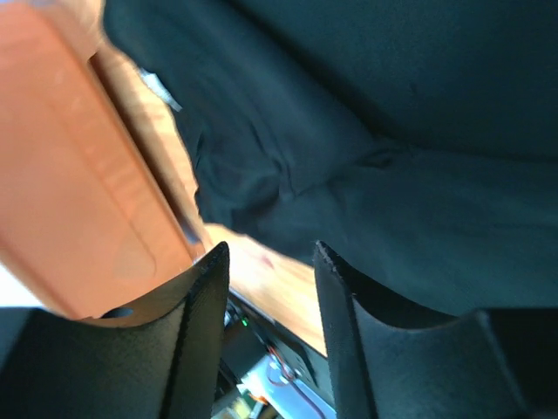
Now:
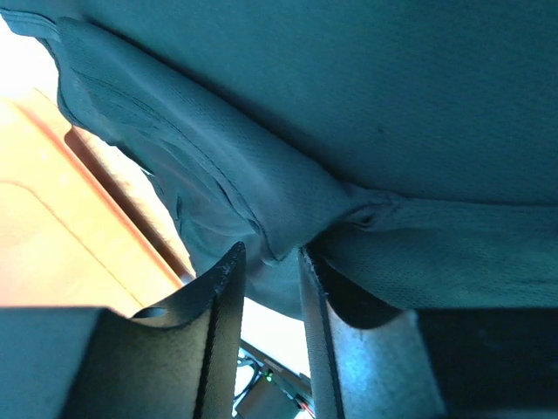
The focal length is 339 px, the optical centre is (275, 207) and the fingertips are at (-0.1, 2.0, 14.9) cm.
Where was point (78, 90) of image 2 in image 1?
[127, 13]
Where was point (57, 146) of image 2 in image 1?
[79, 68]
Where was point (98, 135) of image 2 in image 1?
[135, 60]
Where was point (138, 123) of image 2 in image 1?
[183, 55]
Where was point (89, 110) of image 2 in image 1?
[134, 34]
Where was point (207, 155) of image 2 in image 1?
[247, 95]
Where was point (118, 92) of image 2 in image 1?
[172, 22]
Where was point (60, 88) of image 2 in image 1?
[108, 8]
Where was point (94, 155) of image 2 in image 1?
[113, 84]
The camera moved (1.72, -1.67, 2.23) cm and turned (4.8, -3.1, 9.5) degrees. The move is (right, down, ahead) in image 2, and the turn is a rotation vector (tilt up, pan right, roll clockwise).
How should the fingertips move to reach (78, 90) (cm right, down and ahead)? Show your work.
Match in image 1: (127, 13)
Lens distortion: small
Corrected for the turn = (127, 13) rotated by (-4.8, 3.1, -9.5) degrees = (128, 76)
Shift in x = 128 - 78 = 50 px
Pixels from centre = 128 - 275 = -147 px
Depth = (focal length * move right - pixels from centre * move ahead) / shift = (339 * 1.72 - (-147) * 2.23) / 50 = (583.08 - (-327.81)) / 50 = 910.89 / 50 = 18.2 cm
Right of the camera ≈ -10.7 cm
Down from the camera ≈ -6.4 cm
From the fingertips = (right, down, depth) - fingertips = (-10.7, -6.4, 18.2) - (-0.1, 2.0, 14.9) = (-10.6, -8.4, 3.3) cm
Between the fingers? no
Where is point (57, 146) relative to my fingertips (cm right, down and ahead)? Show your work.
Match in image 1: (79, 68)
Lens distortion: small
Corrected for the turn = (79, 68) rotated by (-4.8, 3.1, -9.5) degrees = (91, 134)
Shift in x = 91 - 57 = 34 px
Pixels from centre = 91 - 275 = -184 px
Depth = (focal length * move right - pixels from centre * move ahead) / shift = (339 * 1.72 - (-184) * 2.23) / 34 = (583.08 - (-410.32)) / 34 = 993.4 / 34 = 29.2 cm
Right of the camera ≈ -19.0 cm
Down from the camera ≈ -5.4 cm
From the fingertips = (right, down, depth) - fingertips = (-19.0, -5.4, 29.2) - (-0.1, 2.0, 14.9) = (-18.9, -7.4, 14.3) cm
Between the fingers? no
